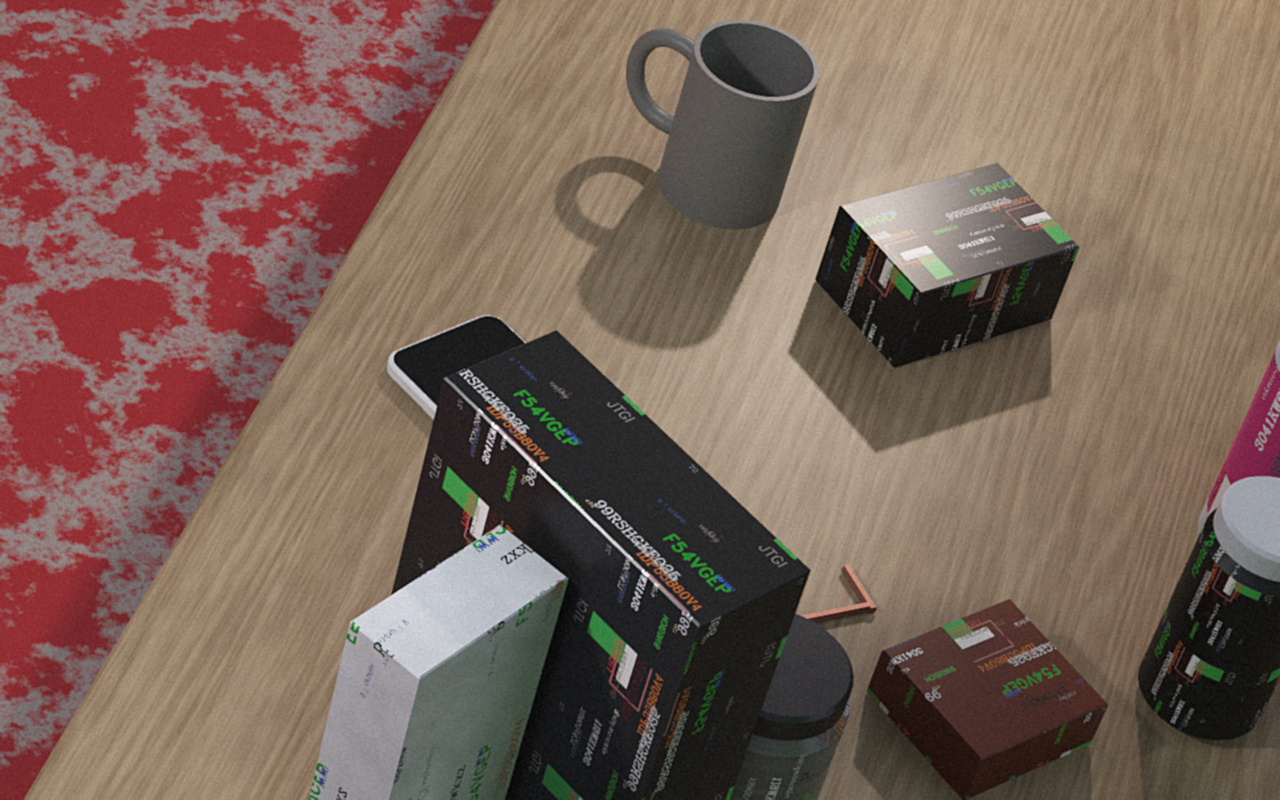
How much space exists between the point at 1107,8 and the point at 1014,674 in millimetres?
593

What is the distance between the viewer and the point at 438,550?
1.470 m

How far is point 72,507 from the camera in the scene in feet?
8.568

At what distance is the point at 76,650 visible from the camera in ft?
8.238

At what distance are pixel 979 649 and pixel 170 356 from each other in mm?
1247

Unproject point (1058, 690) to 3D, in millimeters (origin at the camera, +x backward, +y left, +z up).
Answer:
(-1619, -191, -132)

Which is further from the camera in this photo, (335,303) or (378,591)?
(335,303)

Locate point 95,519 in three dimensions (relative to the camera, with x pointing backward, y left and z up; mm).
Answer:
(-2608, 400, -88)

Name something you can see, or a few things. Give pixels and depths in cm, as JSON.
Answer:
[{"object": "box", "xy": [945, 264], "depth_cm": 179.1}]

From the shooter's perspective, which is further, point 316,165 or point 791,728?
point 316,165

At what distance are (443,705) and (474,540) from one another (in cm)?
9.4

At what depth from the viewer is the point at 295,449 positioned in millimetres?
1669

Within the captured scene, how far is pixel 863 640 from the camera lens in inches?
65.25

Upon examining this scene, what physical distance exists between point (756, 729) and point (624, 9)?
2.054 ft

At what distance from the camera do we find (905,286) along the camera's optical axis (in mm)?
1779

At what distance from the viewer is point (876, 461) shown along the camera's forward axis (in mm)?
1750

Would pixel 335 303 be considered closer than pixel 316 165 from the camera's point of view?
Yes

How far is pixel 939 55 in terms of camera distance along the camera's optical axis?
2013 millimetres
